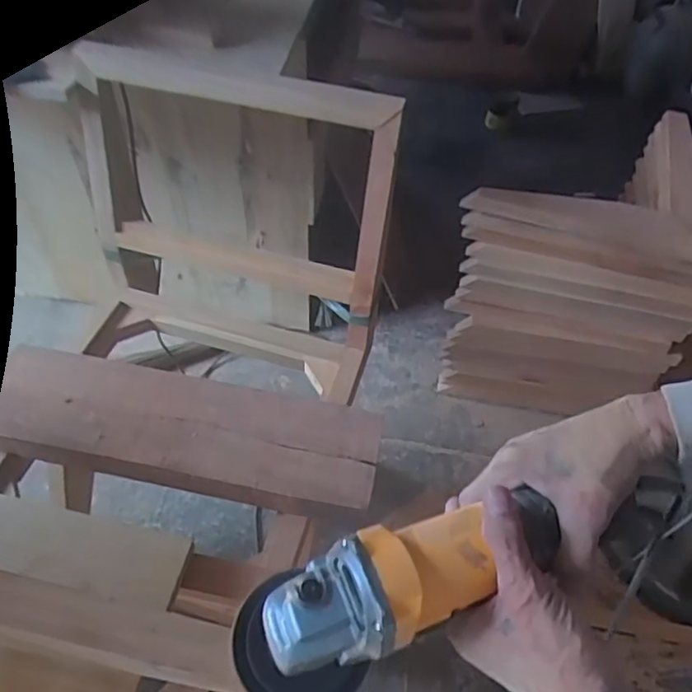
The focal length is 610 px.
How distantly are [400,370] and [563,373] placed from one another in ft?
1.456

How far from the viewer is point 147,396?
0.860 m

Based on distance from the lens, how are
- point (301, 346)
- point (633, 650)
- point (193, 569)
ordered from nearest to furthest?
1. point (193, 569)
2. point (301, 346)
3. point (633, 650)

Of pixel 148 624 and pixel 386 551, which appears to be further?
pixel 148 624

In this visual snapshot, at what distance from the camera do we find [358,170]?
1.229 metres

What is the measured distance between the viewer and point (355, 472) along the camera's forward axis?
82.1 centimetres

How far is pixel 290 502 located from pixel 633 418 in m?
0.512

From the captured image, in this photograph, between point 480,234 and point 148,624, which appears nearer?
point 148,624

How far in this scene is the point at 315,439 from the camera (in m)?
0.845

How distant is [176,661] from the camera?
0.398 metres

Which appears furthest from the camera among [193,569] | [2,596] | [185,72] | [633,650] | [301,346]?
[633,650]

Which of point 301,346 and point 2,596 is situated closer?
point 2,596

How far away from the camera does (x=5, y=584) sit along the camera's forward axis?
16.05 inches

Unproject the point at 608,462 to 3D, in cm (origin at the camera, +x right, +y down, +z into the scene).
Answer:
(16.9, 7.5, 39.0)

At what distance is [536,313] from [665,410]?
901 mm

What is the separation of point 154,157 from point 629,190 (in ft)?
3.923

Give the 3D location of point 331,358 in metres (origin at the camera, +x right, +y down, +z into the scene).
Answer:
(-0.024, 0.021, 1.018)

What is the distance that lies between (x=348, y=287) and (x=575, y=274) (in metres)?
0.525

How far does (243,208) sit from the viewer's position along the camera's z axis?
131.8 cm

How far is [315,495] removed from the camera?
80.4 cm

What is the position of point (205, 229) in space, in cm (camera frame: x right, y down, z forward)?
(-31.4, -26.1, 135.7)

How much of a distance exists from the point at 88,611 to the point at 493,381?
1.146m

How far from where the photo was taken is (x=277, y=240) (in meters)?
1.393
